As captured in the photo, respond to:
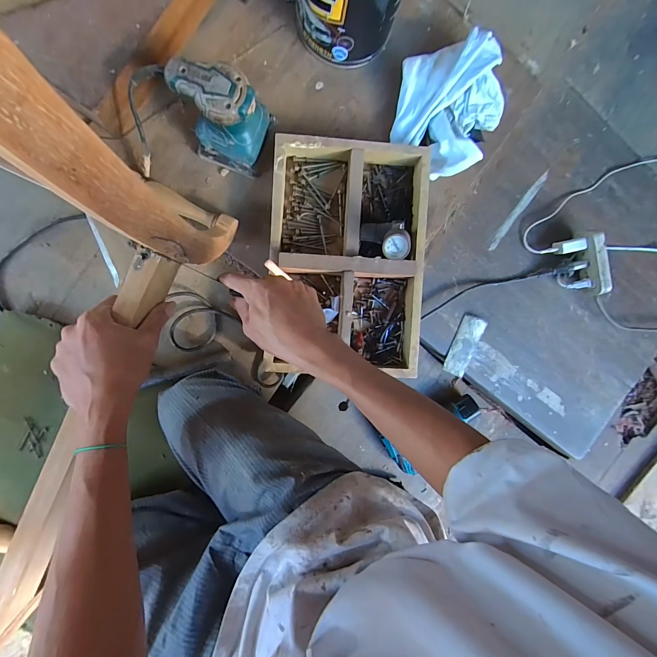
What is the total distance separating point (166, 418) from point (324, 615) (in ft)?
1.058

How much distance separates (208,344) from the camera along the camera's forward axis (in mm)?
582

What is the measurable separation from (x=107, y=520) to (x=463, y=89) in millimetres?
726

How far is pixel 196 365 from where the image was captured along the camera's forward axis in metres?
0.566

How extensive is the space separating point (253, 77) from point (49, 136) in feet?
1.682

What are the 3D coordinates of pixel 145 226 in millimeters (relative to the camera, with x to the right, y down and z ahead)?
(-162, -90, 288)

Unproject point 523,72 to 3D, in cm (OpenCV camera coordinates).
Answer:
(36.0, -47.3, 60.7)

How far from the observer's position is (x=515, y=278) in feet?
2.103

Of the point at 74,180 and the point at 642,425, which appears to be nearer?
the point at 74,180

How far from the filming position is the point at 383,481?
0.444 m

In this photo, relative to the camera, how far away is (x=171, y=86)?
1.431 feet

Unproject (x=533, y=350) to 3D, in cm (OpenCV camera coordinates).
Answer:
(41.2, 4.4, 65.9)

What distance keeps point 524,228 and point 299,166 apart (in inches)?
17.37

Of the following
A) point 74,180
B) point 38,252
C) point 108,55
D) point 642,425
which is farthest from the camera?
point 642,425

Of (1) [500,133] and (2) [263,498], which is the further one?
(1) [500,133]

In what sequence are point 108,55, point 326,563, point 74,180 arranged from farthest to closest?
1. point 108,55
2. point 326,563
3. point 74,180

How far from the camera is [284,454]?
0.426m

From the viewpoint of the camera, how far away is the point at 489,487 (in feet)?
0.898

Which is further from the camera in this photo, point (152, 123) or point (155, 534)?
point (152, 123)

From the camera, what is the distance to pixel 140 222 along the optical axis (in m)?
0.279

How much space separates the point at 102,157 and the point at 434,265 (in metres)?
0.536

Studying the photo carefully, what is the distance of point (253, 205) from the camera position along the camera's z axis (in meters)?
0.561

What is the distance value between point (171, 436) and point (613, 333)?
0.842 m
